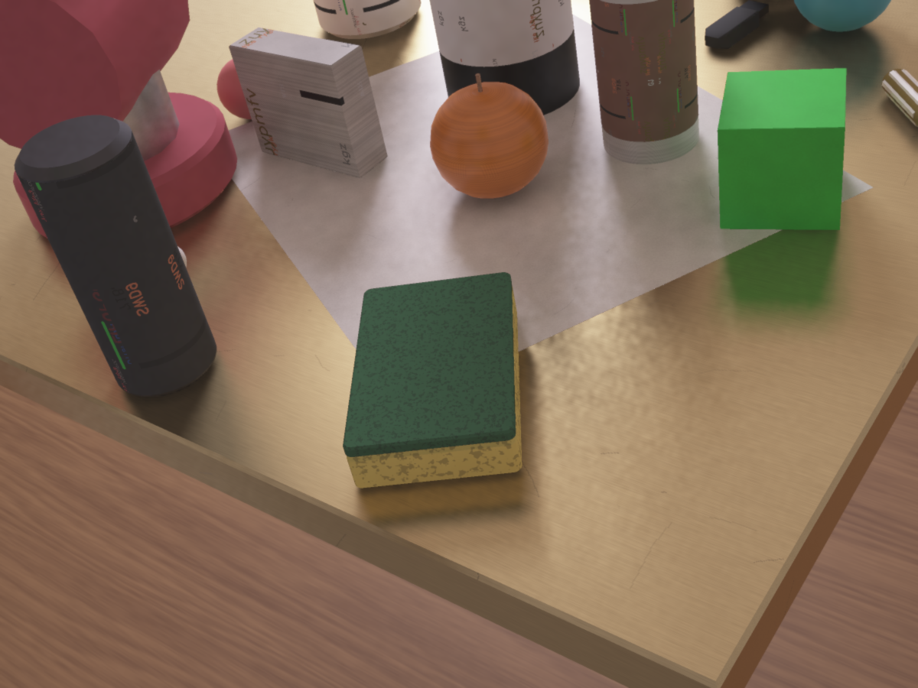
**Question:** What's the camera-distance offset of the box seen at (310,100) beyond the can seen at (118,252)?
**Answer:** Estimated 172 millimetres.

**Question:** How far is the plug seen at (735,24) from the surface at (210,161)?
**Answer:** Roughly 352 millimetres.

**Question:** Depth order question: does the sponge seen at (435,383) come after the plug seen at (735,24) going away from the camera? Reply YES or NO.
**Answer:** NO.

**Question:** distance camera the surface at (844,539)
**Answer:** Looks like 1414 millimetres.

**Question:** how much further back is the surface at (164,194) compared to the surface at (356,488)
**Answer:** Estimated 180 millimetres.

